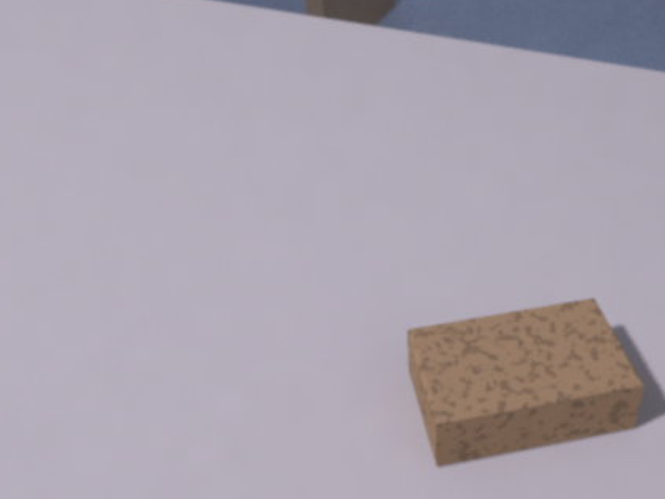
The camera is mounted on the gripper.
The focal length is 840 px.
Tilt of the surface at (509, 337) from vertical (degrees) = 90
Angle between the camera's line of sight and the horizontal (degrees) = 39
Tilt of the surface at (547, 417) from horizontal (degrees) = 90
